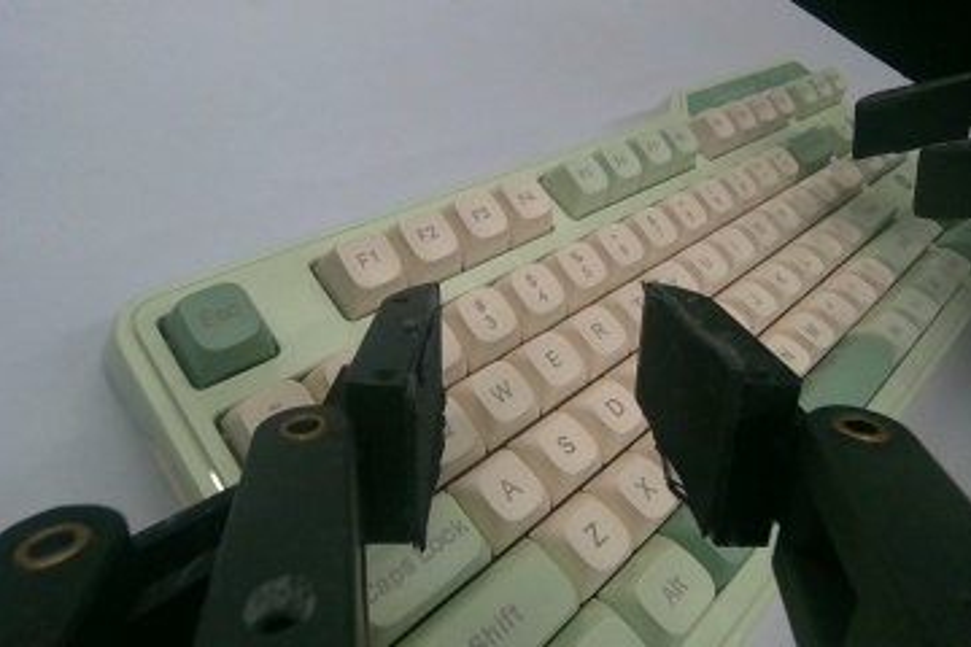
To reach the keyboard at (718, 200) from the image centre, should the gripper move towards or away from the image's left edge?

away from

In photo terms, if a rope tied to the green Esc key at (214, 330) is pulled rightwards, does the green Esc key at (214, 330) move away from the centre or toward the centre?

toward the centre

